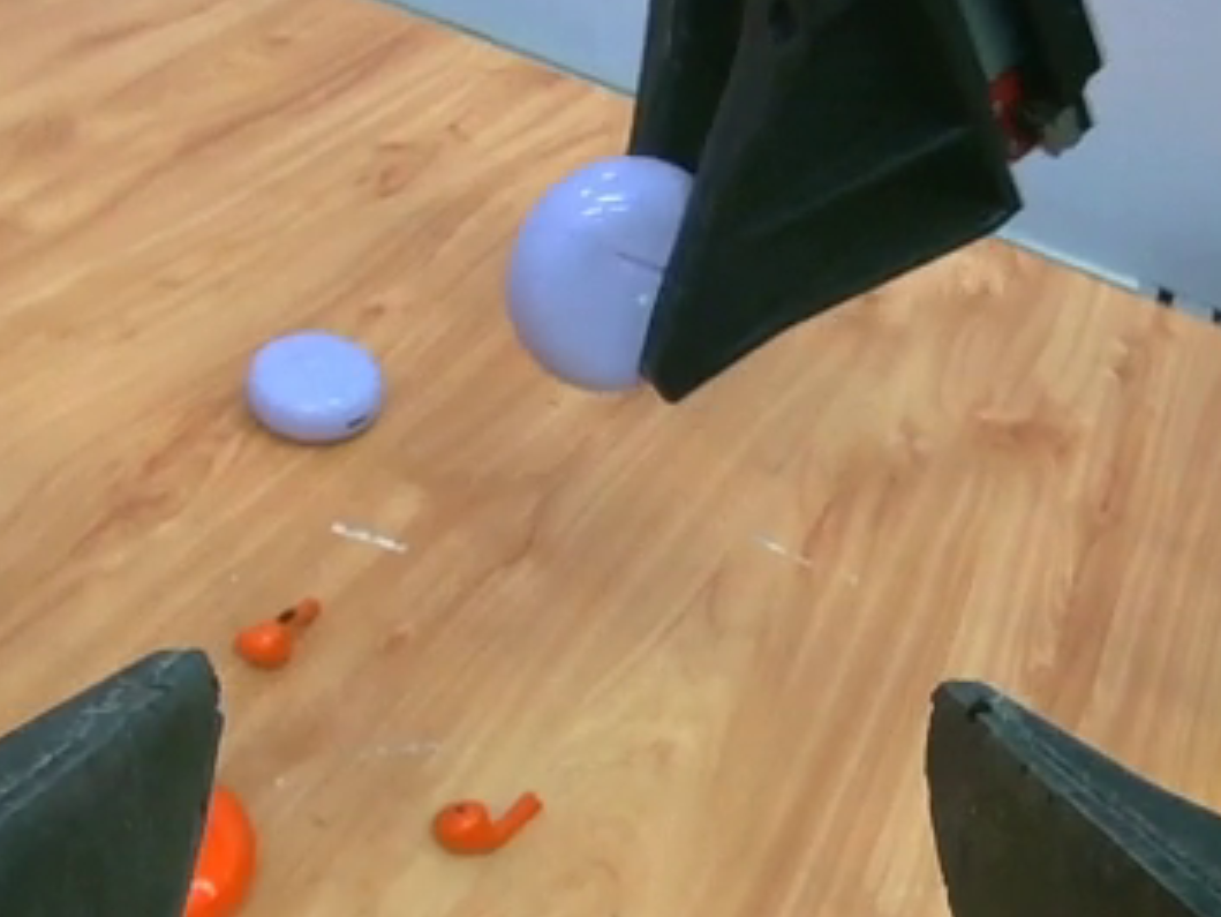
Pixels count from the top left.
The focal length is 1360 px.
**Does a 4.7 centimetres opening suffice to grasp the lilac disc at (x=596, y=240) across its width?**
yes

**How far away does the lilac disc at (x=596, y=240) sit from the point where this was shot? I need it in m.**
0.267 metres

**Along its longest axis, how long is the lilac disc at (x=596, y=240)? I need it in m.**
0.045 metres

